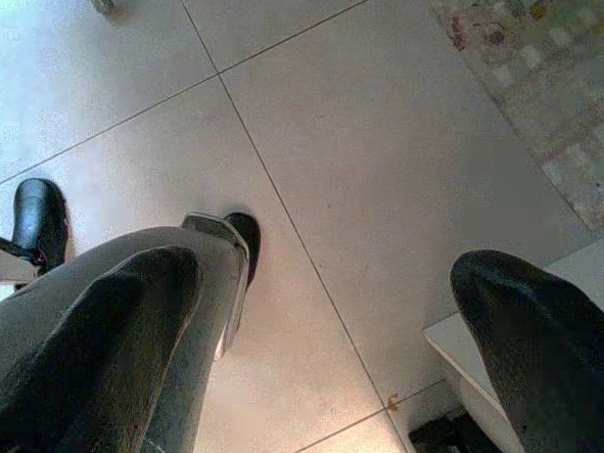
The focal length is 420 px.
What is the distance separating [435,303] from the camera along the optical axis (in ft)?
2.083

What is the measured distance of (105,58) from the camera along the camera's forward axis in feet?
1.927

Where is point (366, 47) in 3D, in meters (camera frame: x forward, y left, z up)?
(0.600, -0.094, 0.261)

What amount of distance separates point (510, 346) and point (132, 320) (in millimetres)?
70

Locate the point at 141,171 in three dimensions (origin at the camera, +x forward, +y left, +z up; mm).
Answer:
(610, 239, 82)

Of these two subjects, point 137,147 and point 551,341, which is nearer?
point 551,341

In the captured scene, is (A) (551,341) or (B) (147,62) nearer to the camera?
(A) (551,341)

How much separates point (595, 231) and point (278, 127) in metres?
0.504

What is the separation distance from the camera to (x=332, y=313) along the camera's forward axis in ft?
2.076

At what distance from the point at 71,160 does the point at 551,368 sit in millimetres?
672

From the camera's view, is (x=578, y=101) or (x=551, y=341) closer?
(x=551, y=341)

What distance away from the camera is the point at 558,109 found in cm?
61.9

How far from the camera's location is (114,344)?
0.065 m

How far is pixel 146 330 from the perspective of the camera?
0.075m

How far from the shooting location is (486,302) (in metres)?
0.086

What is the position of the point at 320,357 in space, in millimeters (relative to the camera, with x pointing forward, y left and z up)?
(637, -28, -201)

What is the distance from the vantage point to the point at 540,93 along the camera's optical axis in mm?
617

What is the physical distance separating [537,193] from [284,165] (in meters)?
0.388

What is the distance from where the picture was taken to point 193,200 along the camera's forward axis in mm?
616

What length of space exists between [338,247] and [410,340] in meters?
0.180

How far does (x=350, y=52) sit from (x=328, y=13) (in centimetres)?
6.3
